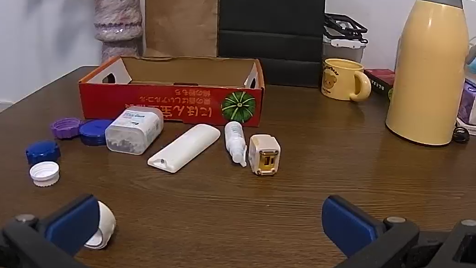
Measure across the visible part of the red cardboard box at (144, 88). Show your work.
Physical span ≈ 32.9 cm
Opposite edges: (79, 86), (263, 92)
Span in the image = √((263 - 79)² + (92 - 86)²) = 184 px
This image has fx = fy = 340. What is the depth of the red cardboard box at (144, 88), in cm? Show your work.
Distance from the camera = focal length × physical span / span in the image = 340 × 32.9 / 184 = 60.8 cm
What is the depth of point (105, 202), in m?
0.38
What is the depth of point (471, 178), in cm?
42.2
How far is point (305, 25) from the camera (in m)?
0.78
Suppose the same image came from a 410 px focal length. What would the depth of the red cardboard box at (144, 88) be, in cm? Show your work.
Distance from the camera = focal length × physical span / span in the image = 410 × 32.9 / 184 = 73.3 cm
